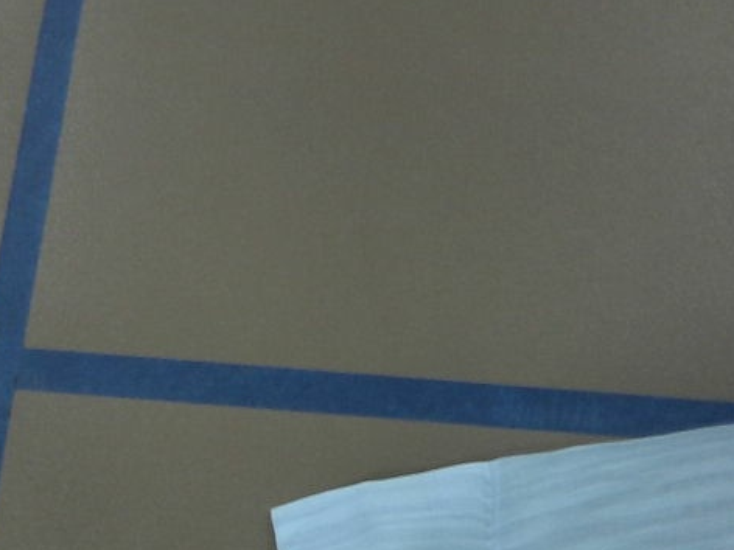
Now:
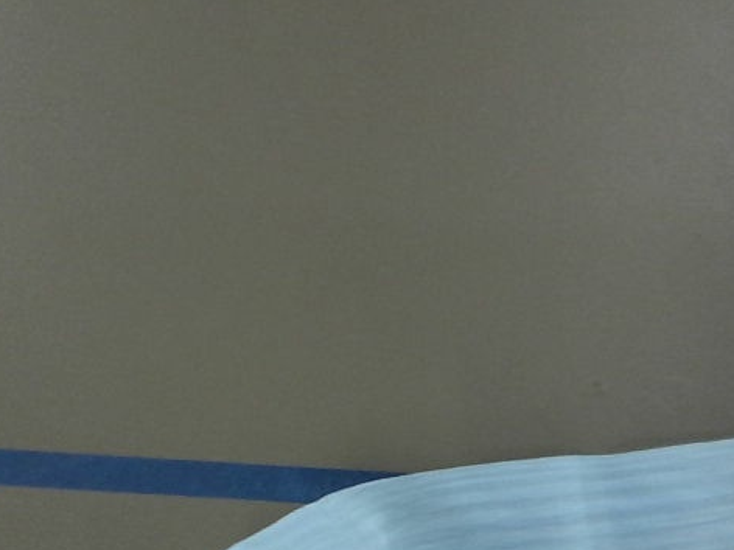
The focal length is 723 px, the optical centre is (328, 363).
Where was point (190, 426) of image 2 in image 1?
[381, 337]
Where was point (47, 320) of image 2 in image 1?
[205, 210]
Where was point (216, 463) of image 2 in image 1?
[414, 381]
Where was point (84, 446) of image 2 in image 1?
[255, 358]
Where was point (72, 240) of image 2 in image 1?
[231, 117]
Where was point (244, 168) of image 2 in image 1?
[434, 34]
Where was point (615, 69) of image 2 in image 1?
out of view
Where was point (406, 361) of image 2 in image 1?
[641, 263]
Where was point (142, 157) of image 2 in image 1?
[311, 21]
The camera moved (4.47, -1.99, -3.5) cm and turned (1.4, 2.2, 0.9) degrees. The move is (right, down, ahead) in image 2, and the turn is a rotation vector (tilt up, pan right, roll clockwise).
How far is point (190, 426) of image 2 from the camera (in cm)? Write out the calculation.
In image 1: (381, 337)
Lens distortion: small
With the camera's turn undone = (381, 337) rotated by (-1.4, -2.2, -0.9) degrees = (353, 354)
Shift in x = 353 - 190 = 163 px
Pixels from centre = 353 - 328 = 25 px
Depth = (focal length * move right - pixels from centre * move ahead) / shift = (723 * 4.47 - 25 * (-3.5)) / 163 = (3231.81 - (-87.5)) / 163 = 3319.31 / 163 = 20.4 cm
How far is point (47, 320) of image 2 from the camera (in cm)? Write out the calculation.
In image 1: (205, 210)
Lens distortion: small
With the camera's turn undone = (205, 210) rotated by (-1.4, -2.2, -0.9) degrees = (175, 229)
Shift in x = 175 - 47 = 128 px
Pixels from centre = 175 - 328 = -153 px
Depth = (focal length * move right - pixels from centre * move ahead) / shift = (723 * 4.47 - (-153) * (-3.5)) / 128 = (3231.81 - 535.5) / 128 = 2696.31 / 128 = 21.1 cm
